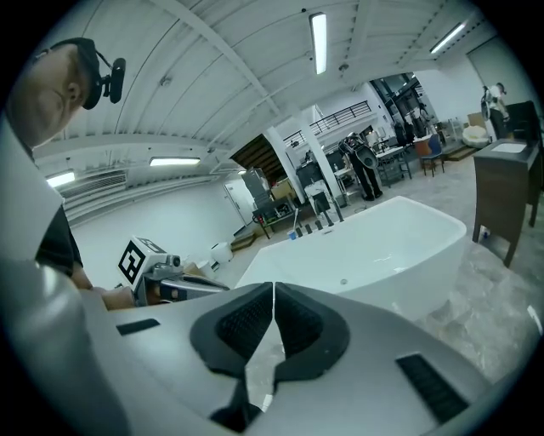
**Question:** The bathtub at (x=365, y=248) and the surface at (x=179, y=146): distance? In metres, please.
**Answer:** 2.95

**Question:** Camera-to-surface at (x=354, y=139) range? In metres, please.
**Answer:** 2.00

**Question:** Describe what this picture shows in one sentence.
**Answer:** A wide-angle view over a gripper with black fingertips shows a white bathtub in a large workshop-like room, with a person at the left and desks and chairs in the background.

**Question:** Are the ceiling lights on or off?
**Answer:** They are on

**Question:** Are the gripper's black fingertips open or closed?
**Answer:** Almost closed

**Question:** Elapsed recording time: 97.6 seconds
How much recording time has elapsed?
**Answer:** The elapsed recording time is 97.6 seconds.

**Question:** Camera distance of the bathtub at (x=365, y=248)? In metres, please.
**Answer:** 0.62

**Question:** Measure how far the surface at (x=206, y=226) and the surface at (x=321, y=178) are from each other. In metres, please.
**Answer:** 3.56

